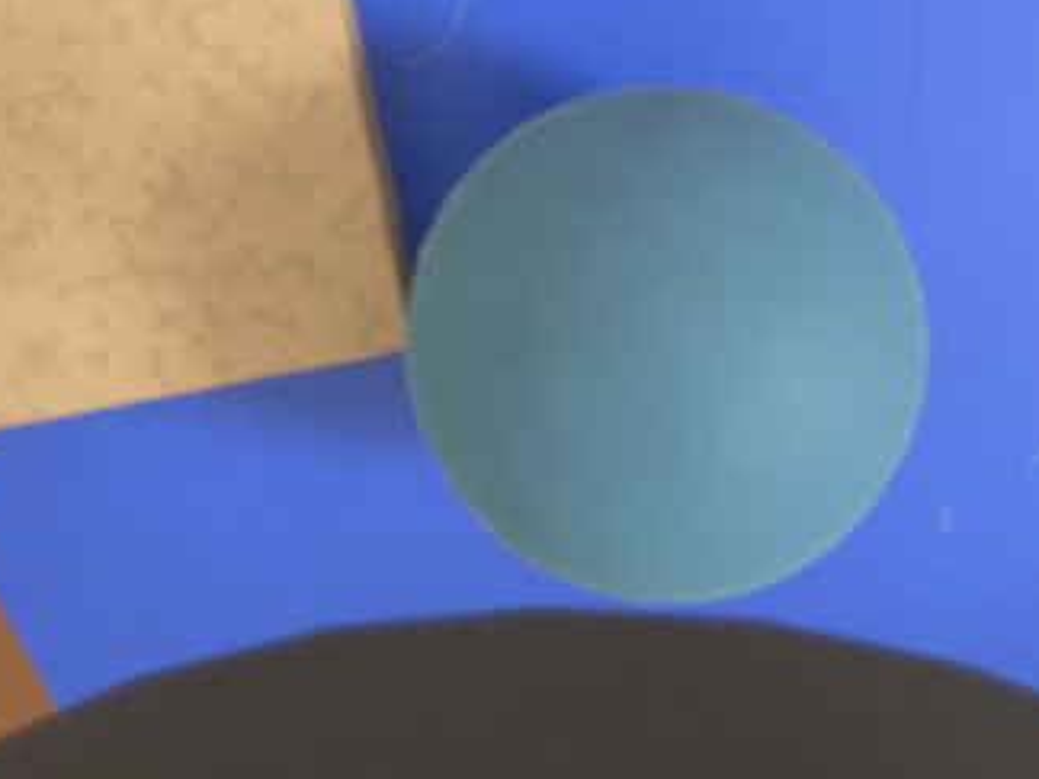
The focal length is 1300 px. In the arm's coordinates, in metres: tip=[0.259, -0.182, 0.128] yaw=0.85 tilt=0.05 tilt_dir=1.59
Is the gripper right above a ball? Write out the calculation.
Ball: at (665, 344)
Going straight down, the gripper lands at: (517, 338)
Error right in the image ≈ 0.016 m
Error up in the image ≈ 0.001 m
Image right, in the arm's axes = (cos(yaw), sin(yaw)) = (cos(0.85), sin(0.85)) = (0.660, 0.751)
Image up, in the arm's axes = (-sin(yaw), cos(yaw)) = (-0.751, 0.660)
Move = error right × image right + error up × image up = 0.016 × (0.660, 0.751) + 0.001 × (-0.751, 0.660) = (0.010, 0.013) m
Goal = tip + move = (0.259, -0.182) + (0.010, 0.013) = (0.269, -0.169) m
Length of the move = √(0.010² + 0.013²) = 0.016 m
Lined up (within 0.02 m)? 0.016 < 0.02, so yes
